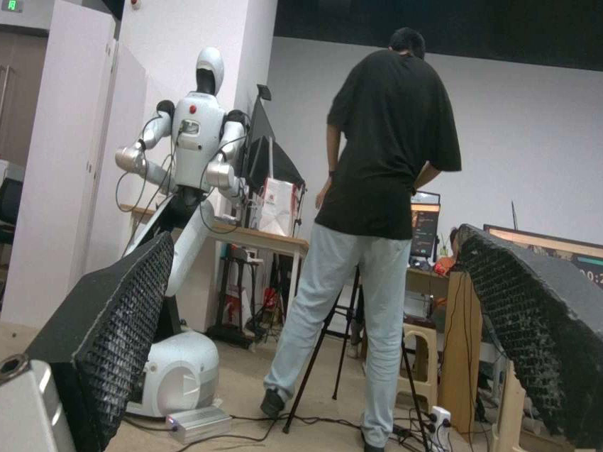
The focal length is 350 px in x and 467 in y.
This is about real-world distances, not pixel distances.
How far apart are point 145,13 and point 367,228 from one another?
2.691 metres

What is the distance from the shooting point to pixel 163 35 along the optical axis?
9.745ft

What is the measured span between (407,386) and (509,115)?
3.336 m

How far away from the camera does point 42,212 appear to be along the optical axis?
2.176 metres

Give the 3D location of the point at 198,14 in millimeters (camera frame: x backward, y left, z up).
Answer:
(-2958, 893, 1371)

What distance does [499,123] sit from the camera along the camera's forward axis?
4211 millimetres

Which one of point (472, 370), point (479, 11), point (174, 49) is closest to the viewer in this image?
point (472, 370)

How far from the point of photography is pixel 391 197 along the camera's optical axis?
53.72 inches

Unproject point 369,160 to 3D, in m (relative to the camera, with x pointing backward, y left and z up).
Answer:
(-1.368, -0.268, 0.191)

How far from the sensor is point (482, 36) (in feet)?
13.616

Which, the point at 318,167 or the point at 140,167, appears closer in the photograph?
the point at 140,167

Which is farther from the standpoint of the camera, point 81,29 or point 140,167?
point 81,29

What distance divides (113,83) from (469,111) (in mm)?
3854

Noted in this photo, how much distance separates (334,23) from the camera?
440.5 centimetres

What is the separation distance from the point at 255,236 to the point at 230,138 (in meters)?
0.520

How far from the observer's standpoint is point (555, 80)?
4182 mm

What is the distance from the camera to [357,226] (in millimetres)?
1385

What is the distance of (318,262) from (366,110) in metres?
0.508

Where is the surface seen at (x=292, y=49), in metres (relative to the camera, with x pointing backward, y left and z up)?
(-4.558, 0.118, 1.742)

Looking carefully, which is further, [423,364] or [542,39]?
[542,39]

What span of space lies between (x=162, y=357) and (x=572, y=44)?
487.1cm

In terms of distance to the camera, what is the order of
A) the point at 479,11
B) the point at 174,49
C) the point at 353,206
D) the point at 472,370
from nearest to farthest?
1. the point at 353,206
2. the point at 472,370
3. the point at 174,49
4. the point at 479,11

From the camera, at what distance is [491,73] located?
13.992 feet
